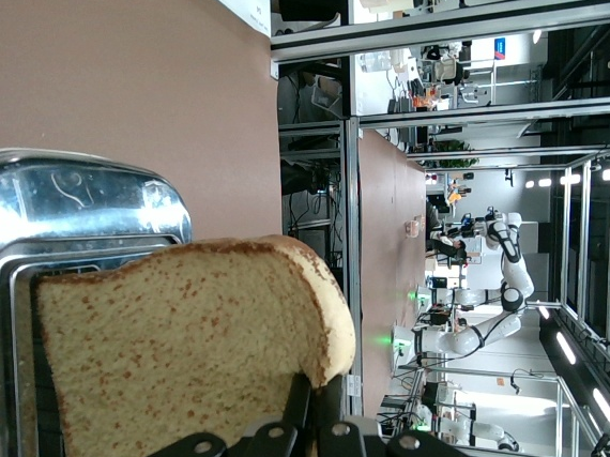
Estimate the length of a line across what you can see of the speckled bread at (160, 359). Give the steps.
Physical span ≈ 12.4 cm
Edges: (55, 386), (349, 312)
Apparent span = √((349 − 55)² + (386 − 312)²) = 303 px
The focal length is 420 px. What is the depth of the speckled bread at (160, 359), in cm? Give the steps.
Depth = focal length × physical span ÷ apparent span = 420 × 12.4 ÷ 303 = 17.2 cm
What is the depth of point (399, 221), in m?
2.165
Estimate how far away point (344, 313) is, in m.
0.155
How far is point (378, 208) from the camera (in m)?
1.683
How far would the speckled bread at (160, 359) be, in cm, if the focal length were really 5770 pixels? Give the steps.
Depth = focal length × physical span ÷ apparent span = 5770 × 12.4 ÷ 303 = 236.1 cm
